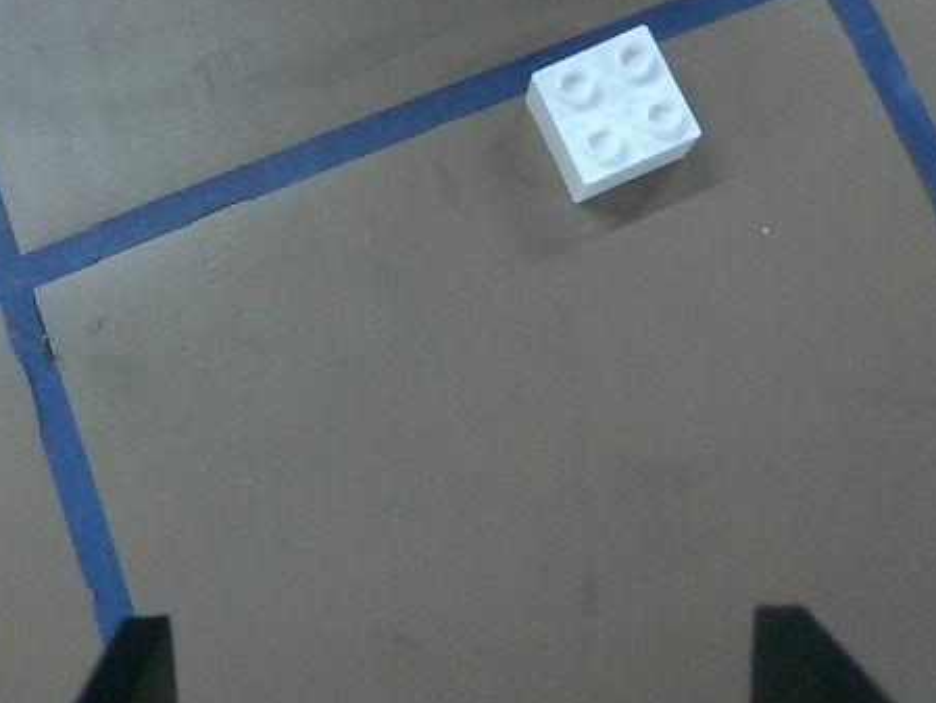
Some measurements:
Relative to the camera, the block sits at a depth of 24.2 cm.
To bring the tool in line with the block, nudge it right.
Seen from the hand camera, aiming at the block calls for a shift up.
